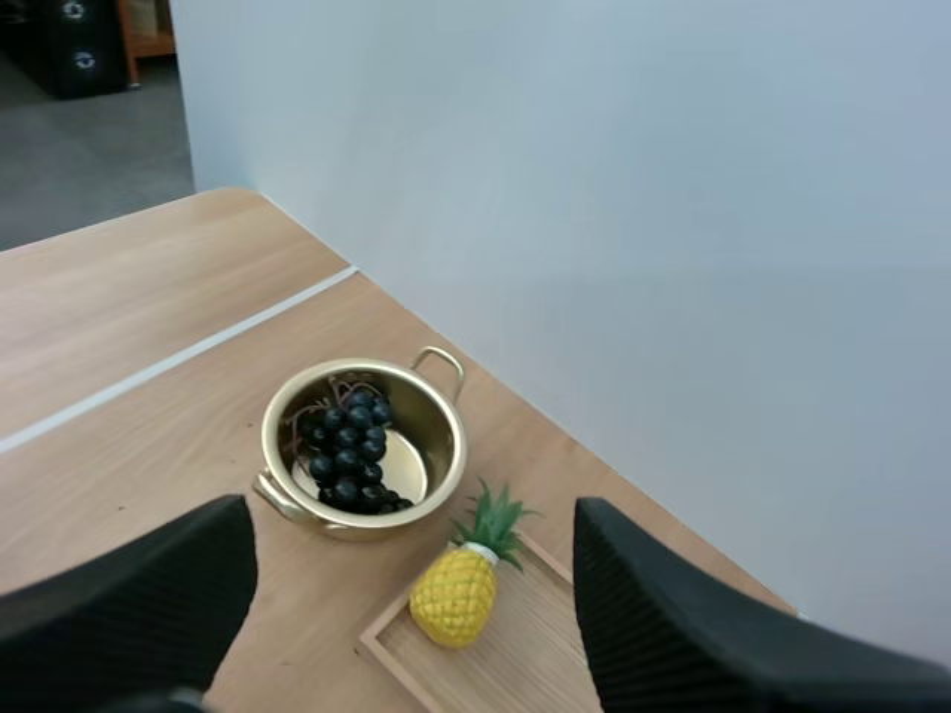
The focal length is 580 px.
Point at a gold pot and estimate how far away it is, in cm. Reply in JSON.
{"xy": [424, 461], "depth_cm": 53.4}
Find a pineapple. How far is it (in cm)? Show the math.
Position in the image: (453, 597)
Edge pixels: (428, 635), (516, 500)
Span in the image = sqrt((516 - 428)**2 + (635 - 500)**2) = 161 px
Physical span ~ 11.6 cm
Distance from the camera = focal length * physical span / span in the image = 580 * 11.6 / 161 = 41.8 cm
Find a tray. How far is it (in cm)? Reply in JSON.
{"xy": [526, 664], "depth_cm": 44.0}
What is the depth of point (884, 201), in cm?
35.2
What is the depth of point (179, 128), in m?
1.760
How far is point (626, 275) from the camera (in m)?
0.487
